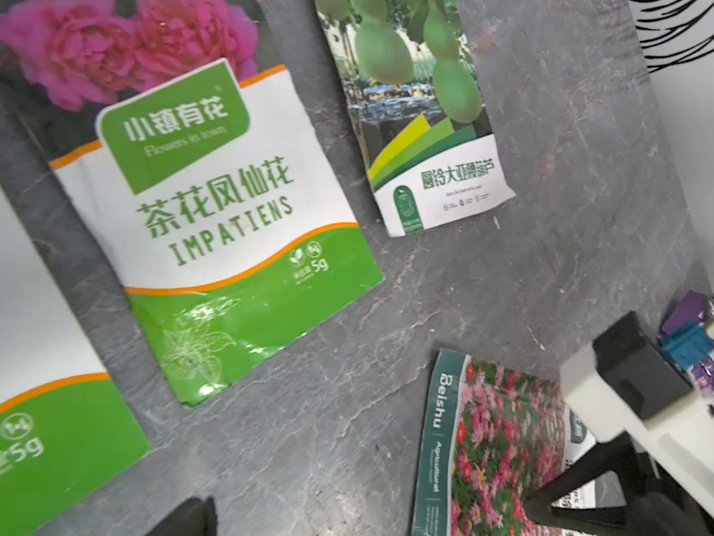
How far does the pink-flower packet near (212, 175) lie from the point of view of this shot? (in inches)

7.3 in.

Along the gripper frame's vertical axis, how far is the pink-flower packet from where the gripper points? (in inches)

1.2 in up.

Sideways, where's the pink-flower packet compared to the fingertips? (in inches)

3.4 in to the left.

